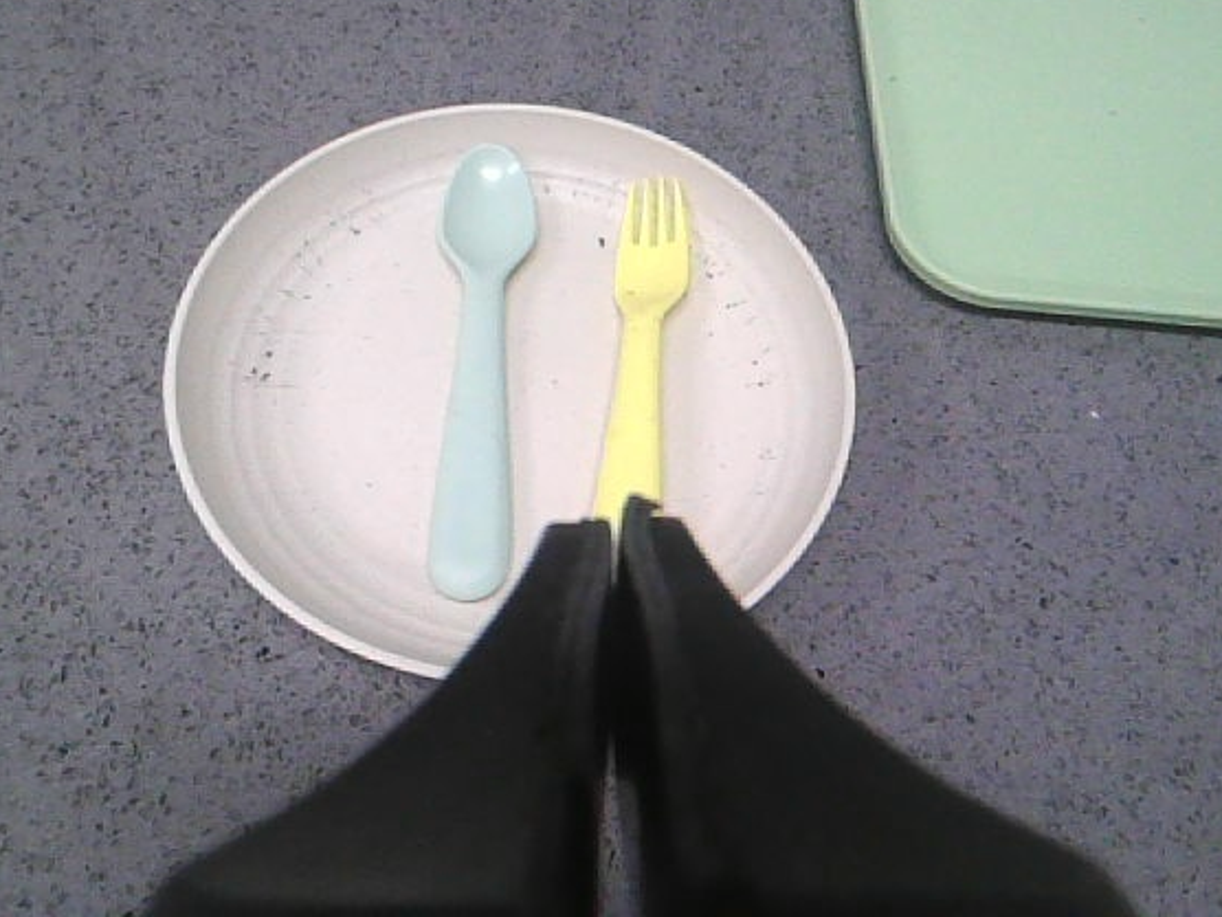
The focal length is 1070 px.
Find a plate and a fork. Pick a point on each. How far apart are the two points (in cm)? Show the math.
Plate: at (310, 350), depth ≈ 33.6 cm
Fork: at (651, 251), depth ≈ 36.5 cm
Gap across the image ≈ 11.2 cm
Depth gap = 36.5 − 33.6 = 2.9 cm
Total distance = √(gap across the image² + depth gap²) = √(11.2² + 2.9²) = 11.6 cm
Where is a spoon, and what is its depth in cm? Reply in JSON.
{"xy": [491, 218], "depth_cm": 36.2}
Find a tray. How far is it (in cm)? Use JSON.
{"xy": [1086, 38], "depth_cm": 46.4}
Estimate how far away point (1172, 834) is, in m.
0.28
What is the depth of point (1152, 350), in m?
0.38
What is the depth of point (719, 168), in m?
0.36
